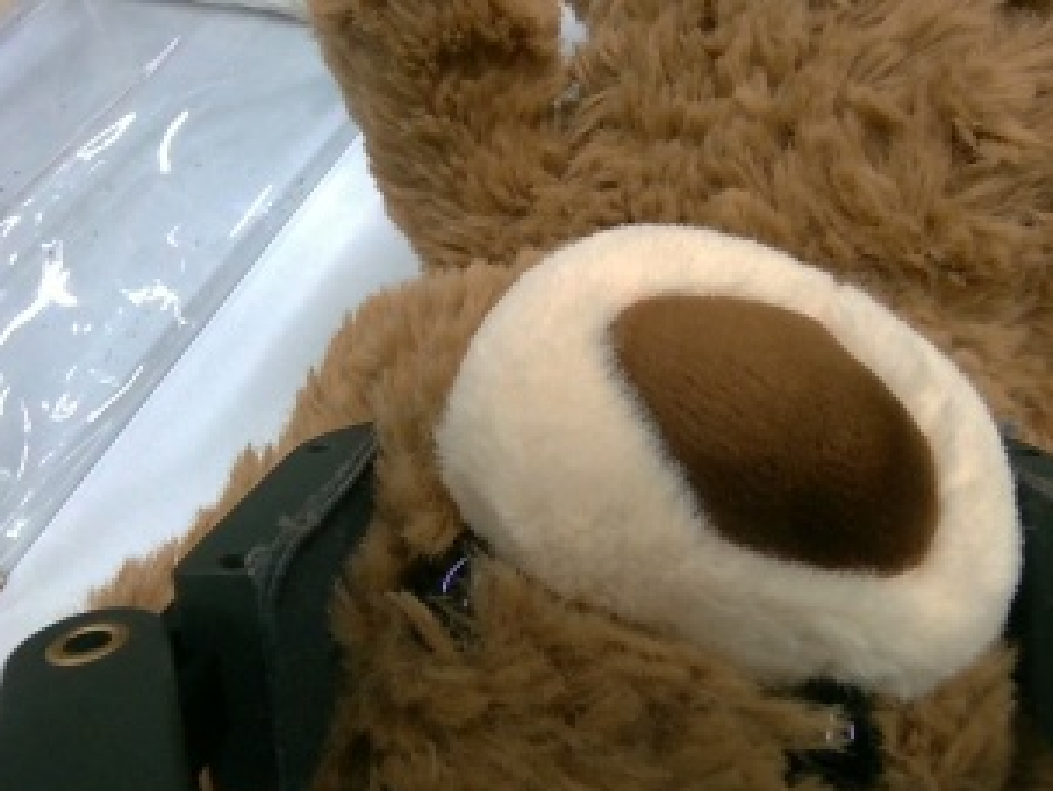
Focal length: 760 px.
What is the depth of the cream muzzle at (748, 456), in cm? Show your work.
Actual size ≈ 6.2 cm
Opposite edges: (476, 340), (1017, 572)
Size in the image = √((1017 - 476)² + (572 - 340)²) = 589 px
Depth = focal length × actual size / size in the image = 760 × 6.2 / 589 = 8.0 cm
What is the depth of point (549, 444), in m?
0.077
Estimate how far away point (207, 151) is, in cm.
27.2
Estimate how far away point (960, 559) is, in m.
0.075
